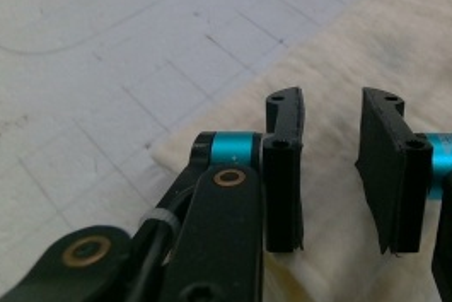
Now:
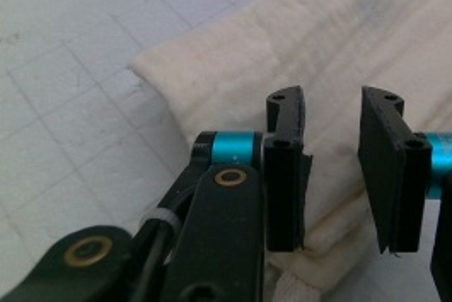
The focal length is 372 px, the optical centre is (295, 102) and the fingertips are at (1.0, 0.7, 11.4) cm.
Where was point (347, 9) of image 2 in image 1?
[361, 65]
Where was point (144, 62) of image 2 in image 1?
[166, 151]
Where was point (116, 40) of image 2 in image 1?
[131, 115]
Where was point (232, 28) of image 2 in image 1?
[247, 100]
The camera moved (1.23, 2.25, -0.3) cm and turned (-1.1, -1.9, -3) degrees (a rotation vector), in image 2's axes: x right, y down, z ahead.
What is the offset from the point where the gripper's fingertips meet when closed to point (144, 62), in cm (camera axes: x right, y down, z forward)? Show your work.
In image 1: (166, 151)
Lens distortion: small
With the camera's turn undone = (166, 151) rotated by (1.1, 1.9, 3) degrees = (178, 137)
Parallax in y = 137 − 62 = 75 px
Pixels from centre = 137 − 102 = 35 px
Depth = (focal length × move down − pixels from centre × move ahead) ÷ parallax = (372 × 2.25 − 35 × (-0.3)) ÷ 75 = (837 − (-10.5)) ÷ 75 = 847.5 ÷ 75 = 11.3 cm
Right of the camera = (x − centre x) × depth ÷ focal length = (144 − 295) × 11.3 ÷ 372 = -4.6 cm
Down from the camera = (y − centre y) × depth ÷ focal length = (62 − 102) × 11.3 ÷ 372 = -1.2 cm
From the fingertips = (right, down, depth) − fingertips = (-4.6, -1.2, 11.3) − (1.0, 0.7, 11.4) = (-5.6, -1.9, -0.1) cm
Would the fingertips close on that exact spot? no
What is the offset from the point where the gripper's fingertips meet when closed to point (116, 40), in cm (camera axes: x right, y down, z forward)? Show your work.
In image 1: (131, 115)
Lens distortion: small
With the camera's turn undone = (131, 115) rotated by (1.1, 1.9, 3) degrees = (145, 100)
Parallax in y = 100 − 40 = 60 px
Pixels from centre = 100 − 102 = -2 px
Depth = (focal length × move down − pixels from centre × move ahead) ÷ parallax = (372 × 2.25 − (-2) × (-0.3)) ÷ 60 = (837 − 0.6) ÷ 60 = 836.4 ÷ 60 = 13.9 cm
Right of the camera = (x − centre x) × depth ÷ focal length = (116 − 295) × 13.9 ÷ 372 = -6.7 cm
Down from the camera = (y − centre y) × depth ÷ focal length = (40 − 102) × 13.9 ÷ 372 = -2.3 cm
From the fingertips = (right, down, depth) − fingertips = (-6.7, -2.3, 13.9) − (1.0, 0.7, 11.4) = (-7.7, -3.0, 2.5) cm
Would the fingertips close on that exact spot? no
